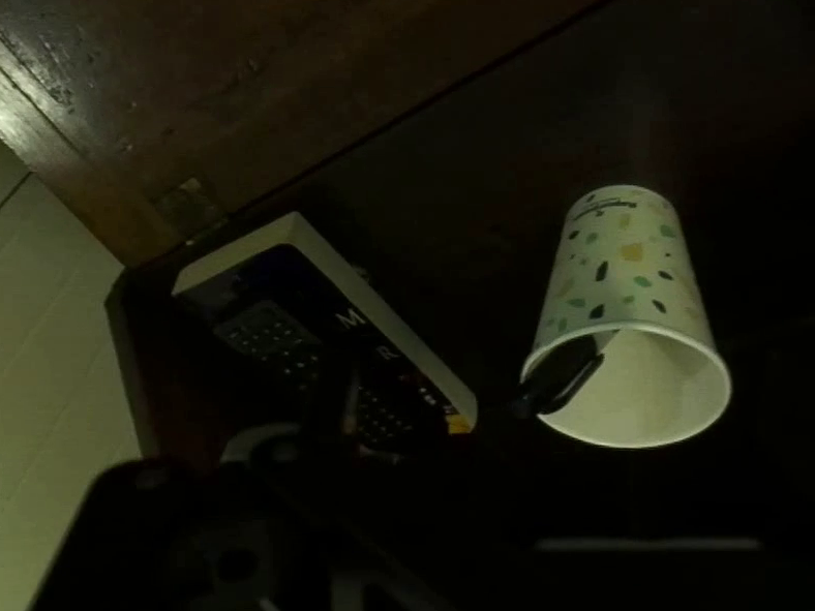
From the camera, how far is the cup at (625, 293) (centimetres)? roughly 32.6 centimetres
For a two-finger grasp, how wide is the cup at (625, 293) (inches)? roughly 3.2 inches
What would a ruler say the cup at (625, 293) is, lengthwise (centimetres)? roughly 12.4 centimetres
